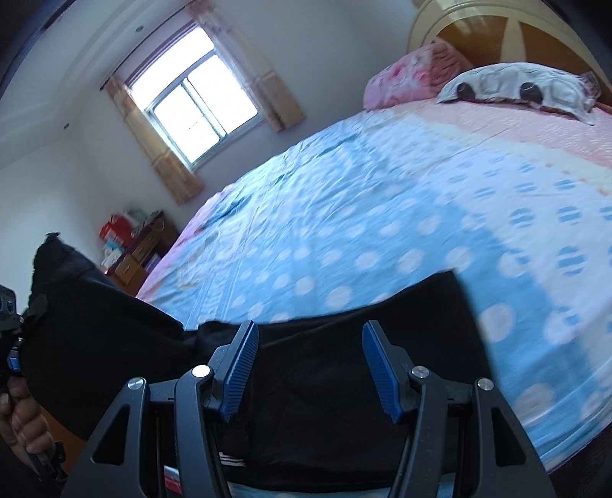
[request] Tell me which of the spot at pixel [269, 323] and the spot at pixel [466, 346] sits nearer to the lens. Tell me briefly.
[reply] The spot at pixel [466, 346].
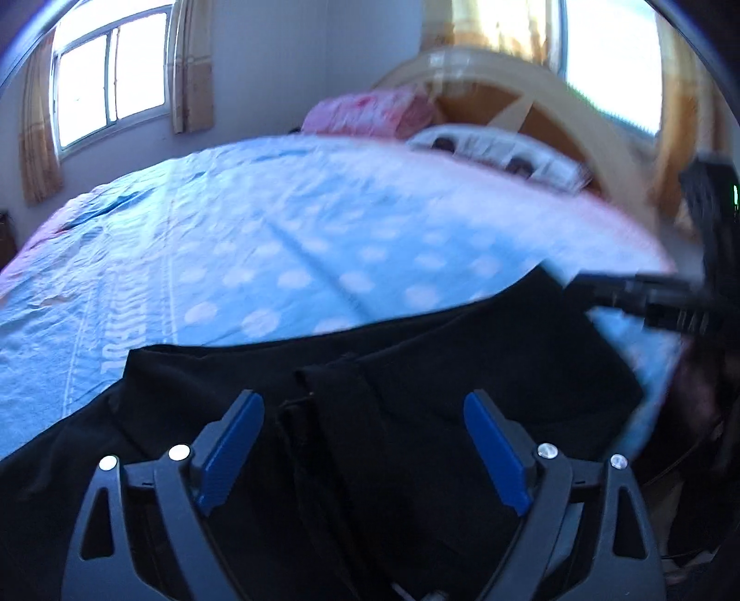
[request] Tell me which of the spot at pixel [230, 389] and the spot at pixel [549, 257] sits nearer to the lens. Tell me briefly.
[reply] The spot at pixel [230, 389].
